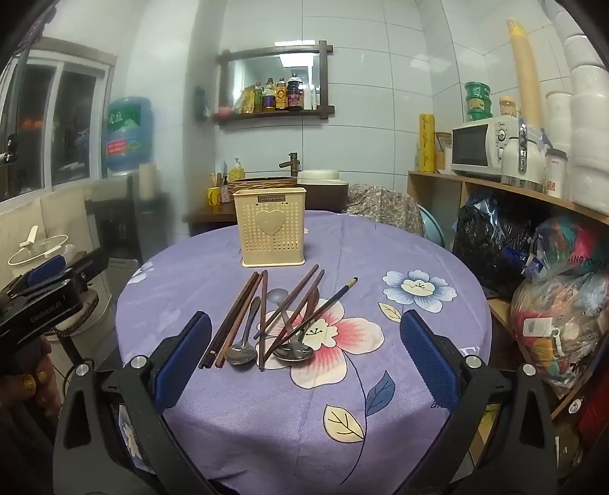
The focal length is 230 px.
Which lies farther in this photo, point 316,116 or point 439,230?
point 316,116

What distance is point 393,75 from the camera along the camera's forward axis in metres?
1.178

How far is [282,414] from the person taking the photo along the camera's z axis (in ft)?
0.574

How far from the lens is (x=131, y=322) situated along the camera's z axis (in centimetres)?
27.9

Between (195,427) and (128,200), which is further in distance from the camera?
(128,200)

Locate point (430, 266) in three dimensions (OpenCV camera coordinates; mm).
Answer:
(273, 46, 460)

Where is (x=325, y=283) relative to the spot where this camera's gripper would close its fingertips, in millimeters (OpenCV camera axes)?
(35, 31, 291)

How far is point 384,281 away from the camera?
41.7 centimetres

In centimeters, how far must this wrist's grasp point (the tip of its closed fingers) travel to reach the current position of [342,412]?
13.0

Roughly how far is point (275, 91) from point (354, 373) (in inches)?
58.02

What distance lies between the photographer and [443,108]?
108.8 centimetres

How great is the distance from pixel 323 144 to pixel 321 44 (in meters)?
0.722

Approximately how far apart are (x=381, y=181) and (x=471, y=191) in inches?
27.82

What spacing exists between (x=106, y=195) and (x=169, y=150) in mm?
416

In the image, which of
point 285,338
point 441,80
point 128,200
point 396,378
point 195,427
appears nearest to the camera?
point 195,427

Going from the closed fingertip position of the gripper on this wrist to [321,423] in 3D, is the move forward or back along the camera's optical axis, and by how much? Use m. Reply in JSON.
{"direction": "forward", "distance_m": 0.035}

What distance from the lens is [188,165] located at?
1.110 m

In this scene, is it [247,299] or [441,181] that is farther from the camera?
[441,181]

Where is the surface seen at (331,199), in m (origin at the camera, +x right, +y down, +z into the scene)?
(0.116, -0.201, 1.008)

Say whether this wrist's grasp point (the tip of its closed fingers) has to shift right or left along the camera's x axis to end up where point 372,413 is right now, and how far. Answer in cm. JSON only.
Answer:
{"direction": "right", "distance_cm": 6.1}

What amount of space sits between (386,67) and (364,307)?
1.589 meters

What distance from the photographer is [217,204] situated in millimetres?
1345

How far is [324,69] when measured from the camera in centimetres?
117.6

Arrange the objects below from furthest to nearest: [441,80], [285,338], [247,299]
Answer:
1. [441,80]
2. [247,299]
3. [285,338]

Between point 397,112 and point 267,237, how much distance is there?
53.50 inches

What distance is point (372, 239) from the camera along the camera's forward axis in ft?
2.074

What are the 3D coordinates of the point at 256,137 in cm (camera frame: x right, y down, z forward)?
(-31.4, -69.7, 137.2)
